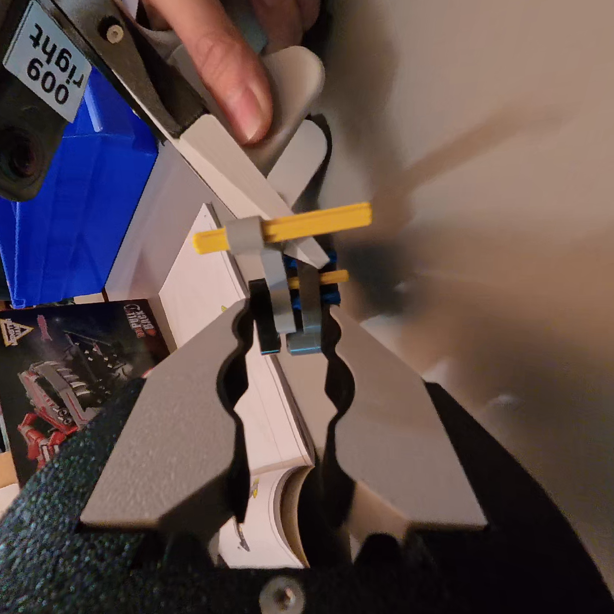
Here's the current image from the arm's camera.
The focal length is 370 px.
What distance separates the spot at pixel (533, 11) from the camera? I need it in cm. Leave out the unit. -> 13.3
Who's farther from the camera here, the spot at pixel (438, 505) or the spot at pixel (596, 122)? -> spot at pixel (596, 122)
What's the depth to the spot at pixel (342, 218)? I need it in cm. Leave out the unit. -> 10.4
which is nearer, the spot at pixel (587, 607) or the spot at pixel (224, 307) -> spot at pixel (587, 607)
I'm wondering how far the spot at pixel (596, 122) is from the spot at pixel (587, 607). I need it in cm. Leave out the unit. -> 12.8
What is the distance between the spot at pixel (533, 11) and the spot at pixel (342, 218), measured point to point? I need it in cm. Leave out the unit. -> 9.7
